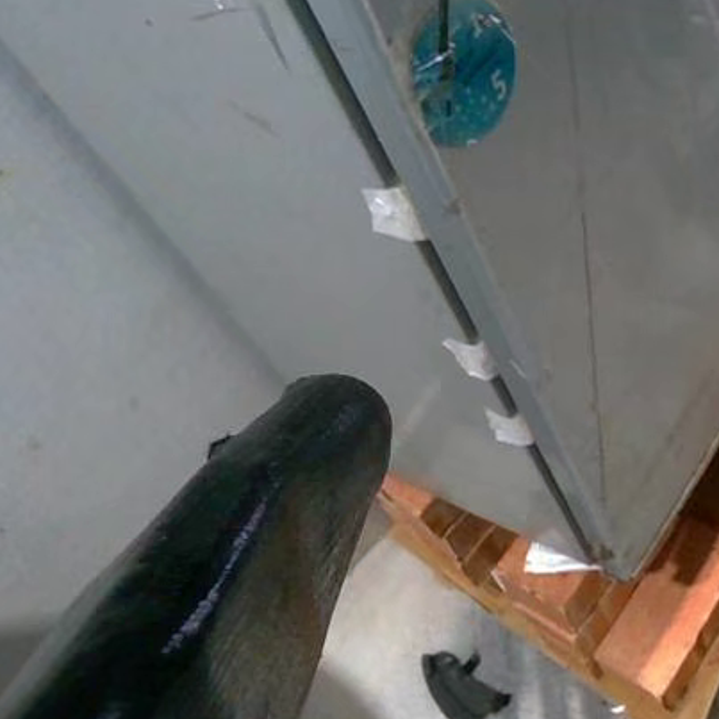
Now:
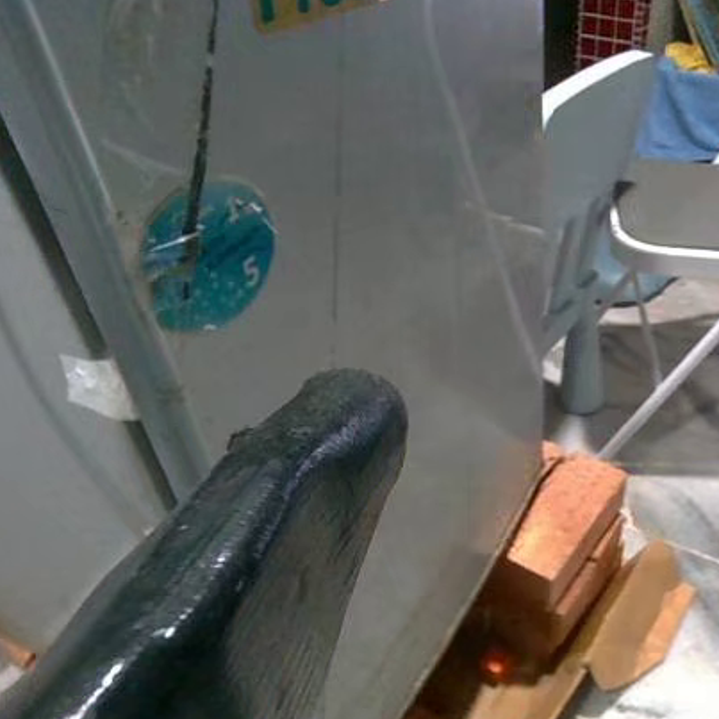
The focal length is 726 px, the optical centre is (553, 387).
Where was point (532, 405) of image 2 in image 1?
out of view
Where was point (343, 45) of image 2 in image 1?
out of view
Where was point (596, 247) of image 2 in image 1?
out of view
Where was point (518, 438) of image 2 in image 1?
out of view
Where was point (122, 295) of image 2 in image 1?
[400, 118]
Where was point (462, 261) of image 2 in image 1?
[697, 60]
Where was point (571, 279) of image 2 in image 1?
out of view
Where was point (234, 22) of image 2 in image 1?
out of view
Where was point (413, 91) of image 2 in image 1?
out of view
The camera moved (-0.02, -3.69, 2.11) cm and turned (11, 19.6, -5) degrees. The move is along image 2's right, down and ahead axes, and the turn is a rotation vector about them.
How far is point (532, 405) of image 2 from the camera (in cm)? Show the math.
In image 1: out of view, so can't triangulate
Estimated depth ≈ 82.4 cm
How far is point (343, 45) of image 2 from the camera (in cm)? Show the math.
In image 1: out of view, so can't triangulate
Estimated depth ≈ 38.1 cm
